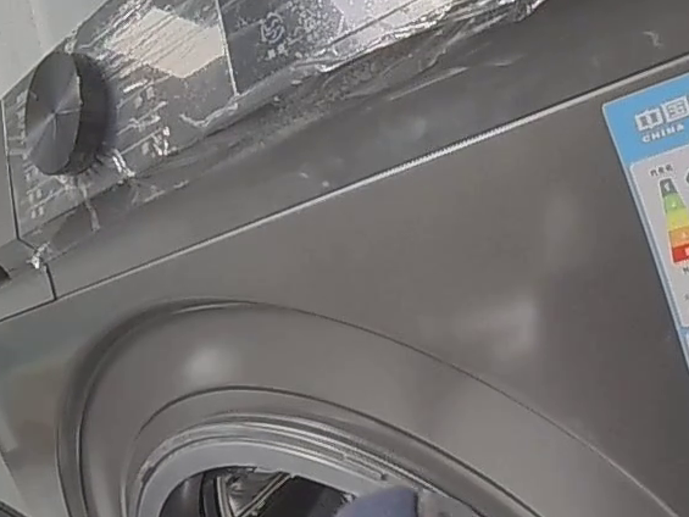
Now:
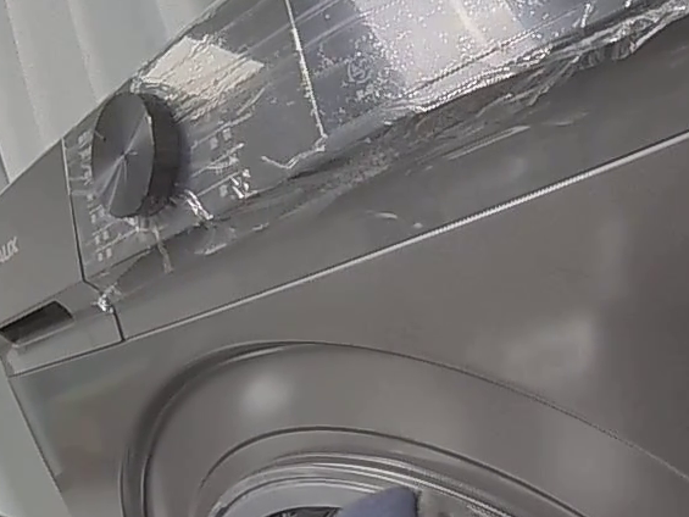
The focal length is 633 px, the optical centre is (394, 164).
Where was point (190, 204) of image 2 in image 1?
[115, 161]
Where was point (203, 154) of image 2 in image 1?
[127, 112]
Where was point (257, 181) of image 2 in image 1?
[176, 138]
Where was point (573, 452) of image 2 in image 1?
[477, 414]
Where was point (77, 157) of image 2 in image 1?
[14, 117]
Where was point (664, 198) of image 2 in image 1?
[562, 161]
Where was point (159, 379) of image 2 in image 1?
[89, 337]
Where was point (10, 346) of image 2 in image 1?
out of view
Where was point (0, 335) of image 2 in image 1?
out of view
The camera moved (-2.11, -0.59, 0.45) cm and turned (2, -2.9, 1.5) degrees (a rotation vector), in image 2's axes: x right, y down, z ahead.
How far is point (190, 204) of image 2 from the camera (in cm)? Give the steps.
Same point in image 1: (115, 161)
Lens distortion: too large to triangulate
Depth: about 27.1 cm
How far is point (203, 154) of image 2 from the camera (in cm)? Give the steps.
Same point in image 1: (127, 112)
Lens distortion: too large to triangulate
Depth: about 26.7 cm
